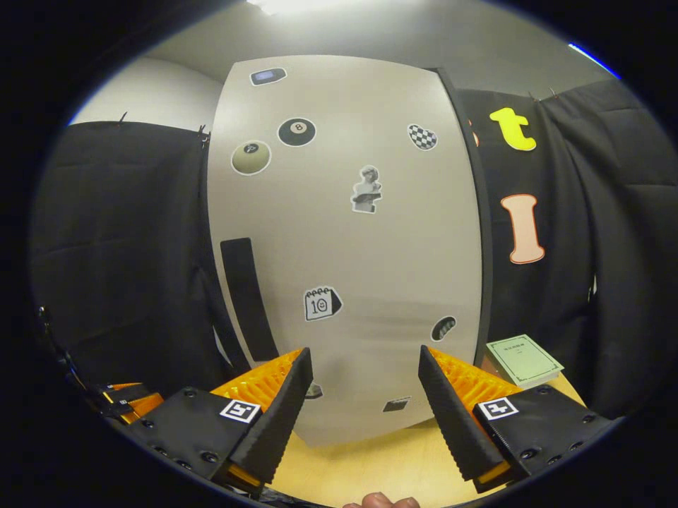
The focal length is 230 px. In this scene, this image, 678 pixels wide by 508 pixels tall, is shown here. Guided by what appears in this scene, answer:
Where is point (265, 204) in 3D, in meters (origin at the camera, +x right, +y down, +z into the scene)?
(-0.076, -0.057, 0.217)

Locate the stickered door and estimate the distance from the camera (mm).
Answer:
[347,233], 240 mm

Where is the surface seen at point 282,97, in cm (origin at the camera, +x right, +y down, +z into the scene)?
(-7.6, -21.8, 20.7)

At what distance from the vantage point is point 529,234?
638 millimetres

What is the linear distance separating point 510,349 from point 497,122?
3.454 feet

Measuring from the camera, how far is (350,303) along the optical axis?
0.807ft

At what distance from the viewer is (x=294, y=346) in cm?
23.3

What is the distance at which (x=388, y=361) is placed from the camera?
10.39 inches

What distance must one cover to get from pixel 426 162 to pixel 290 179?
17.4 cm

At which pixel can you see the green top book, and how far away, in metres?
(522,360), 0.411 metres

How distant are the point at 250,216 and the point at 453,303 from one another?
285 millimetres

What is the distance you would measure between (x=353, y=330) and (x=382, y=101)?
33.9 centimetres

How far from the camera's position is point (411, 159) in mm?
251

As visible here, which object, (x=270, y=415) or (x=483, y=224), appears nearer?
(x=270, y=415)

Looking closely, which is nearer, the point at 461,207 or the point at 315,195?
the point at 315,195

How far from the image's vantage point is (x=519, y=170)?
63.9 centimetres

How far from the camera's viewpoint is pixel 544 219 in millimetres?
611

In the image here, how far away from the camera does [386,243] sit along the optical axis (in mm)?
251

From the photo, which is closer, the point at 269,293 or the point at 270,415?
the point at 270,415
